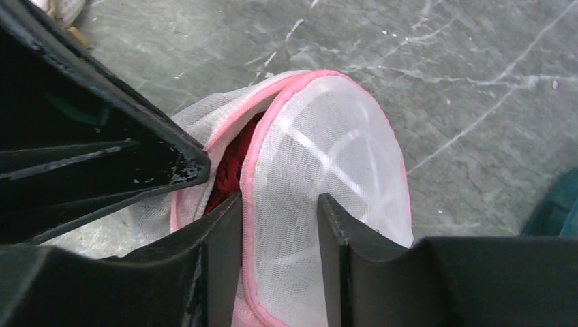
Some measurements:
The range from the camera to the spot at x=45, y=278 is 3.2 cm.
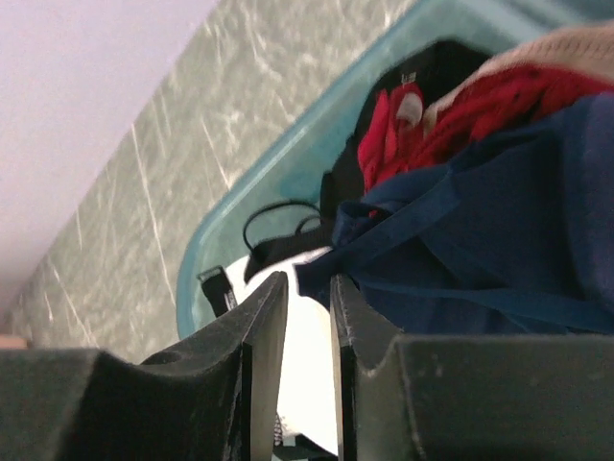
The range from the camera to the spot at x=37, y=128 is 49.5 cm.
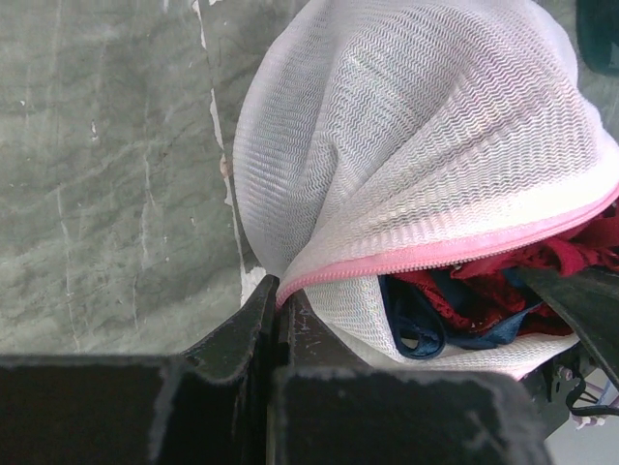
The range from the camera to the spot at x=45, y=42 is 14.1 cm.
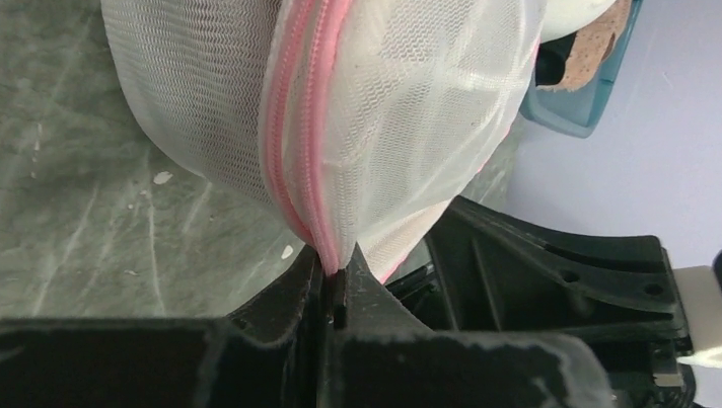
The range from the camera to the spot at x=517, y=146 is 59.6 cm.
